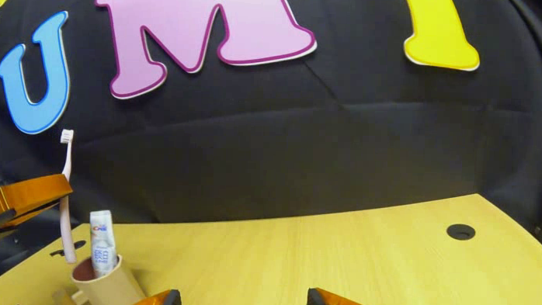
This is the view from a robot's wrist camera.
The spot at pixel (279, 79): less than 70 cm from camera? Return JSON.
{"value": true}
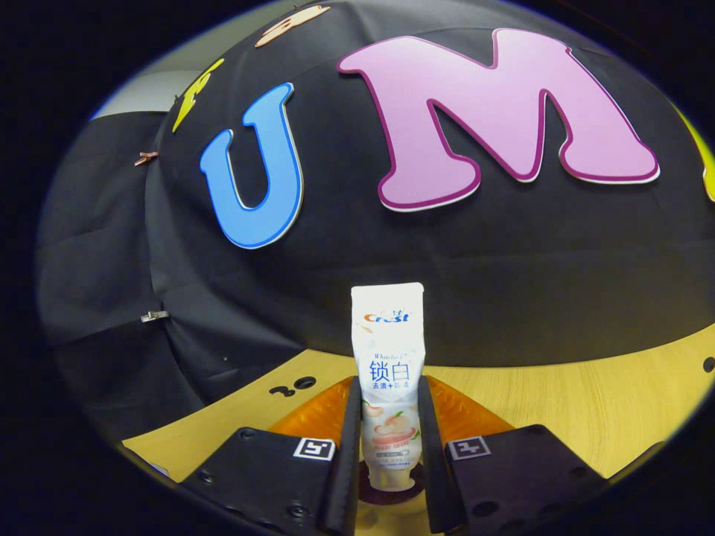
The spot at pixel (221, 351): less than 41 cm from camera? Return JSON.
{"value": false}
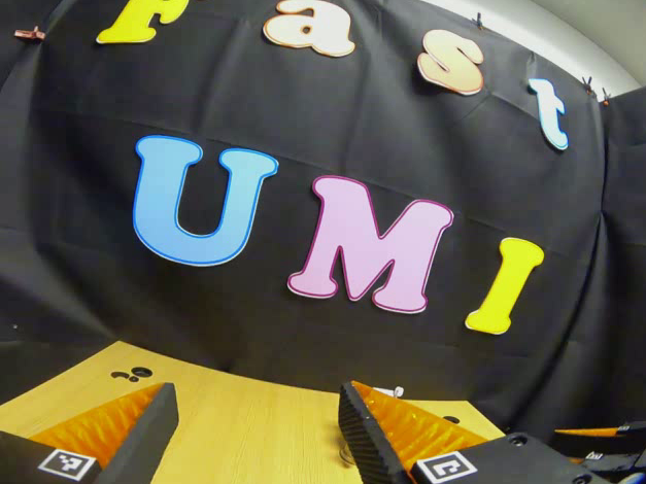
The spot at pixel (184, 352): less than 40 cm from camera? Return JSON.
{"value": false}
